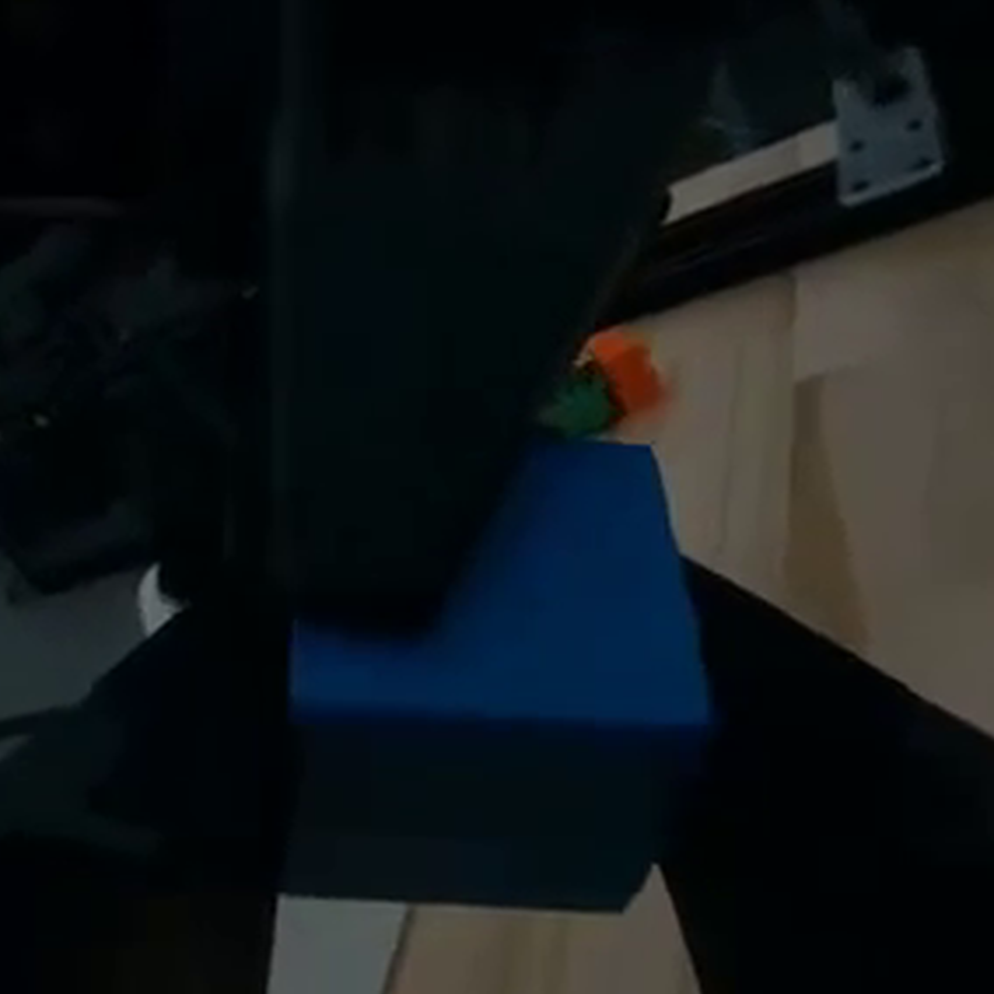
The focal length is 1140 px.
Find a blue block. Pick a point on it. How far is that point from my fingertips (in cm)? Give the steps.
Where the fingertips would meet: pixel (483, 610), depth ≈ 11.0 cm
Blue block: pixel (512, 649), depth ≈ 8.1 cm
Ahead = object depth - fingertip depth = 8.1 - 11.0 = -2.9 cm
Right of the fingertips ≈ -0.1 cm
Down from the fingertips ≈ -0.2 cm
Distance = √(ahead² + right² + down²) = √((-2.9)² + (-0.1)² + (-0.2)²) = 2.9 cm
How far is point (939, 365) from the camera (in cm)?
46.6
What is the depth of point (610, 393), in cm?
56.9
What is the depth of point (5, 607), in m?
3.322
